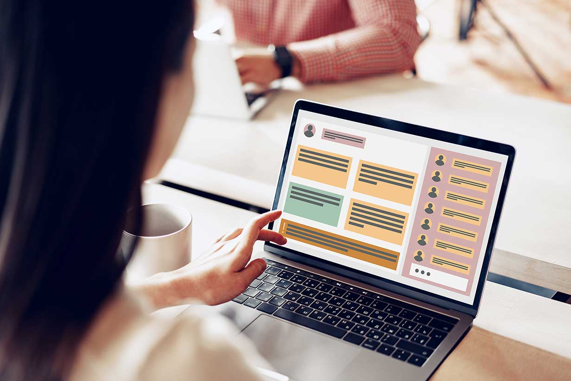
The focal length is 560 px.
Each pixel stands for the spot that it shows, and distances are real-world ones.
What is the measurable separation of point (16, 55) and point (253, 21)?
1.49 m

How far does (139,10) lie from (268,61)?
101cm

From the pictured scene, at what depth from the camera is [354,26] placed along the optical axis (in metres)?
1.78

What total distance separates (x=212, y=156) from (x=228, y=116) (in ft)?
0.50

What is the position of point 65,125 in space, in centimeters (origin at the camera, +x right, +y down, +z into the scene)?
(-15, -4, 37)

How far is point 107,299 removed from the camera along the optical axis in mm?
435

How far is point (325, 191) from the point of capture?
0.81 meters

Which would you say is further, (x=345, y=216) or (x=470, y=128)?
(x=470, y=128)

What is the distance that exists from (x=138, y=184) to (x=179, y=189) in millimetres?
683

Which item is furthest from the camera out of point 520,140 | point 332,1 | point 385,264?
point 332,1

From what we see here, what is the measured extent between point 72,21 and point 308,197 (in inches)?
20.1

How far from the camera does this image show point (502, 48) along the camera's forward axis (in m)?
3.67

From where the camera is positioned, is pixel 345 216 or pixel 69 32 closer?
pixel 69 32

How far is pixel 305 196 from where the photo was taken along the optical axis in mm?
826

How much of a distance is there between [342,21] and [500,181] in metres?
1.14

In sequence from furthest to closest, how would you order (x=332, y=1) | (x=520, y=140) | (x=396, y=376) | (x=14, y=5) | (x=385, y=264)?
(x=332, y=1) → (x=520, y=140) → (x=385, y=264) → (x=396, y=376) → (x=14, y=5)

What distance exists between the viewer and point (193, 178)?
1094 mm

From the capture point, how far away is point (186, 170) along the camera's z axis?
110 centimetres

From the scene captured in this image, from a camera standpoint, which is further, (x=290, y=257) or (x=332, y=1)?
(x=332, y=1)

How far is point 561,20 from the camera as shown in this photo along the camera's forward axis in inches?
162

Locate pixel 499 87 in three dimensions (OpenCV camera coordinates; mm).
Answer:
(1221, -590, 3185)

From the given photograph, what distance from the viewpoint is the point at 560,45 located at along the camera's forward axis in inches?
147

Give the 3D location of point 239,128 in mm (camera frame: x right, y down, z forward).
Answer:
(-100, -136, 1208)
